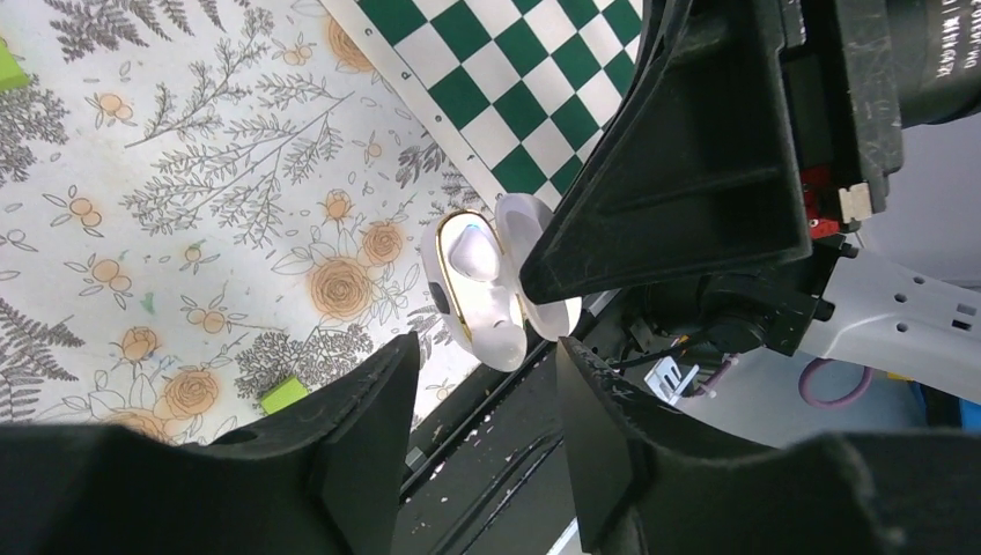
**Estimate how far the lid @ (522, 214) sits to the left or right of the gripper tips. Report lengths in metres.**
0.012 metres right

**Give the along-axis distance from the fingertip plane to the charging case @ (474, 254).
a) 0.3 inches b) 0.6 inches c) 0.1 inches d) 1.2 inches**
d

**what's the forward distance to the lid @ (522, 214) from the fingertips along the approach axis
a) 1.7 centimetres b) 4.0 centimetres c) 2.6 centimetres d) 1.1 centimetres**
b

